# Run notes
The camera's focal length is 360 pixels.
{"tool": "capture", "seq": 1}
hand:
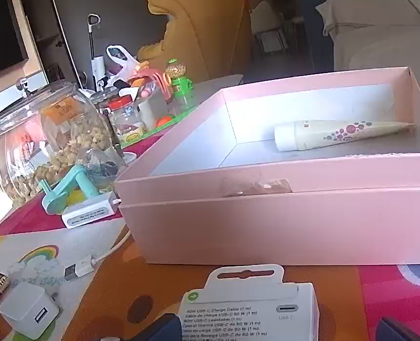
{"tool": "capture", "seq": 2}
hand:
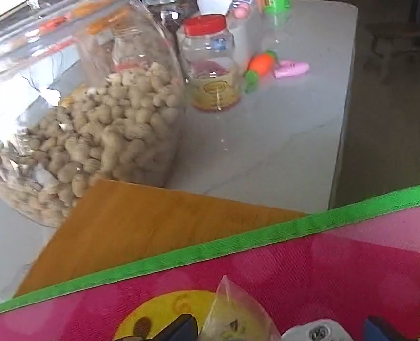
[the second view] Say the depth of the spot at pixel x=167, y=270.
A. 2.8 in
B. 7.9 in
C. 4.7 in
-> B
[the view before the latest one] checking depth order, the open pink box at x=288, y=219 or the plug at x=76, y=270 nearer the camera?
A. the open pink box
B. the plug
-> A
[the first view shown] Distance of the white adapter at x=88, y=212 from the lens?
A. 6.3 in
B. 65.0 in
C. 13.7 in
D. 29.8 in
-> C
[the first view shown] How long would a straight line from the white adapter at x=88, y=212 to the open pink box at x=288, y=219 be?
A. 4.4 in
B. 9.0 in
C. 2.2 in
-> B
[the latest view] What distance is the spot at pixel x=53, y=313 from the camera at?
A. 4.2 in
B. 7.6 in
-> B
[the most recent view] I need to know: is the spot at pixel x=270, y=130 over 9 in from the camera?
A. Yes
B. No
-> A
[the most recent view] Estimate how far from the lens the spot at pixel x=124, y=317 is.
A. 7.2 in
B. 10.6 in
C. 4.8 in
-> A
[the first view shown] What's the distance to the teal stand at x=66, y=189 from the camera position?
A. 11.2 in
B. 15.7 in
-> B
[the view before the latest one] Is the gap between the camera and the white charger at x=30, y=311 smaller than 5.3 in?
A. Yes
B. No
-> B
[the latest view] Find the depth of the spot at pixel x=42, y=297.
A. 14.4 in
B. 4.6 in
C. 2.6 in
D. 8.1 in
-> D
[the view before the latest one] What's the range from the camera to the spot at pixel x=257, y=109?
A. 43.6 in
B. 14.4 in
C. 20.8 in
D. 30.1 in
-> B
